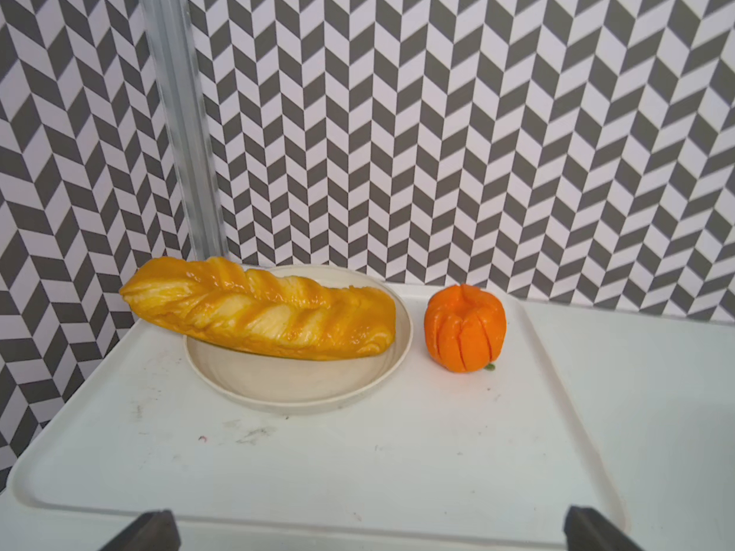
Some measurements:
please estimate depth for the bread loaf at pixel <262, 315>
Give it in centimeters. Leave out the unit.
31.4
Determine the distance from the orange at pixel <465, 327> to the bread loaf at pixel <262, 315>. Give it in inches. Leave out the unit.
6.5
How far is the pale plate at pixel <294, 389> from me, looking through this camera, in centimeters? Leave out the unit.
31.3
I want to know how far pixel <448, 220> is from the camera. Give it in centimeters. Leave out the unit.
47.5
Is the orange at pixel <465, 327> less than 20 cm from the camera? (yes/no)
No
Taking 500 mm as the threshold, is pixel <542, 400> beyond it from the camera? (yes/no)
No
